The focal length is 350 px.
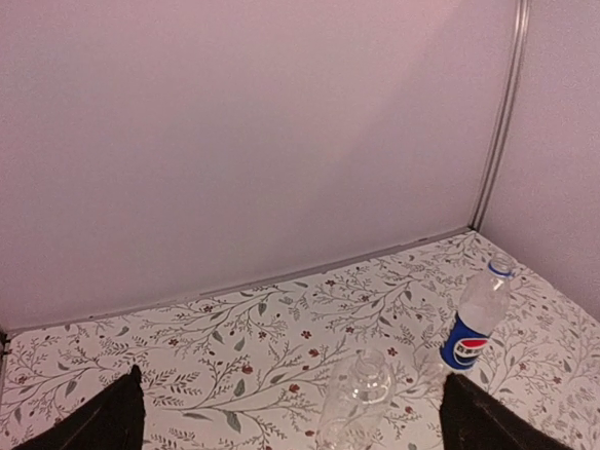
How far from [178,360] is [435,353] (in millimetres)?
407

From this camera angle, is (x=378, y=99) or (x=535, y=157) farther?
(x=535, y=157)

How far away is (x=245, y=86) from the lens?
48.7 centimetres

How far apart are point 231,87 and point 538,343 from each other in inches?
27.55

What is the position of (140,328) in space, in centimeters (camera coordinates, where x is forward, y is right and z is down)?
(52.2, -26.3, 17.2)

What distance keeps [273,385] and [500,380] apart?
36.4cm

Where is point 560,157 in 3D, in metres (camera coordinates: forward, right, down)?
(0.678, 0.631, -0.160)

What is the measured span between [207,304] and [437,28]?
68.5 centimetres

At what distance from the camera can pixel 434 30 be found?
583 millimetres

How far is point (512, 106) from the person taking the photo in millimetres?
771

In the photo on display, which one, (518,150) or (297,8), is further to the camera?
(518,150)

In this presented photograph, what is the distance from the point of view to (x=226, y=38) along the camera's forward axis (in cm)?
44.0

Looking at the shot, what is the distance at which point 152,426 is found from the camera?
0.375 m

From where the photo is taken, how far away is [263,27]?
454 mm

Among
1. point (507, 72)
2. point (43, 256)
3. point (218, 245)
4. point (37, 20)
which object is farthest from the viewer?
point (507, 72)

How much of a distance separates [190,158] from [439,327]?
506 mm

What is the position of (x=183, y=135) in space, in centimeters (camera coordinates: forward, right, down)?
(48.1, -17.0, -13.1)

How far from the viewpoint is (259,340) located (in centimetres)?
53.2

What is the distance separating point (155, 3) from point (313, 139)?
33.5 centimetres

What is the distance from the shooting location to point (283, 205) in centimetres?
62.1

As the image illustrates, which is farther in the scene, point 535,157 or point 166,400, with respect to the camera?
point 535,157

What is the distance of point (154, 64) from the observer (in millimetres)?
412

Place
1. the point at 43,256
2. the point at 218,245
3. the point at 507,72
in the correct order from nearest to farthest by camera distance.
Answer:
the point at 43,256, the point at 218,245, the point at 507,72
